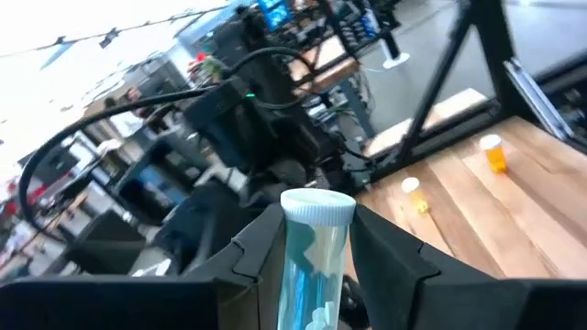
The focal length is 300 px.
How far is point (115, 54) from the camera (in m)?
4.746
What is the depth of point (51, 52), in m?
4.316
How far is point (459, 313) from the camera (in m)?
0.048
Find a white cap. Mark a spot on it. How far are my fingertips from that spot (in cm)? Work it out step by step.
Where the fingertips would meet: pixel (322, 219), depth ≈ 11.0 cm
White cap: pixel (315, 206), depth ≈ 9.4 cm
Ahead = object depth − fingertip depth = 9.4 − 11.0 = -1.6 cm
Right of the fingertips ≈ -0.4 cm
Down from the fingertips ≈ -0.7 cm
Distance = √(ahead² + right² + down²) = √((-1.6)² + (-0.4)² + (-0.7)²) = 1.8 cm
